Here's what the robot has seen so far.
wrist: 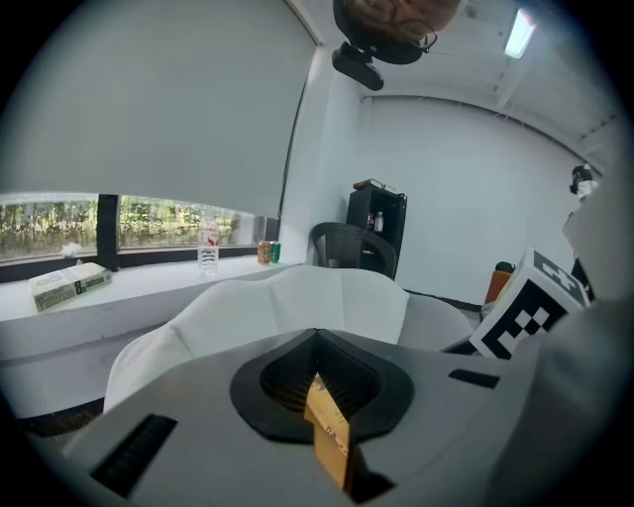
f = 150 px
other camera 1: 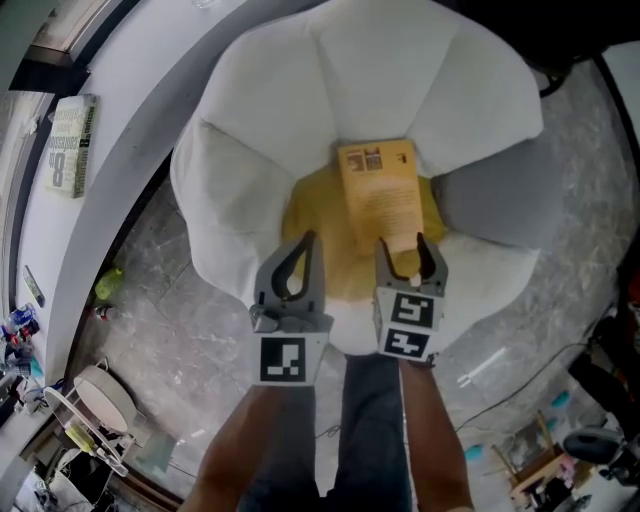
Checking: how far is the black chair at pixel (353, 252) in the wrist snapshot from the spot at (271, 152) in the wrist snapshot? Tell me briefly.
Around 89.3 cm.
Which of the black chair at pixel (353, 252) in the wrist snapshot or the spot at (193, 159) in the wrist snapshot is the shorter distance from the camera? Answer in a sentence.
That's the spot at (193, 159) in the wrist snapshot.
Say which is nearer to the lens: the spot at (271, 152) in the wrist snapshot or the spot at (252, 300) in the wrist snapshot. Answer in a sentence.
The spot at (252, 300) in the wrist snapshot is the nearer one.
